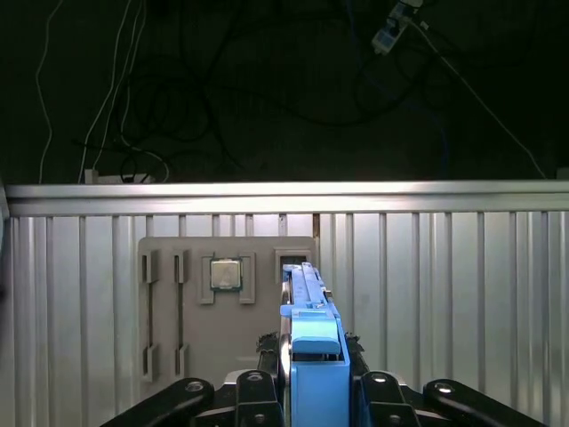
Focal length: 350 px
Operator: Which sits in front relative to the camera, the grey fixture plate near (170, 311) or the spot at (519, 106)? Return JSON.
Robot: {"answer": "grey fixture plate near (170, 311)"}
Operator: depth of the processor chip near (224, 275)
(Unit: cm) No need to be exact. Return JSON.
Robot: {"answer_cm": 40}
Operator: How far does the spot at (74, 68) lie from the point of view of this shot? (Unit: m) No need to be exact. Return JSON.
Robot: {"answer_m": 1.25}
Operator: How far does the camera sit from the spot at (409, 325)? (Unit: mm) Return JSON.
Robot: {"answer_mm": 421}
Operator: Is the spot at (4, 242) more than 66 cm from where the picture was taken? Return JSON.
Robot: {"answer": false}
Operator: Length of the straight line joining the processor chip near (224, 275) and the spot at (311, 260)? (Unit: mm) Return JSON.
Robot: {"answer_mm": 101}
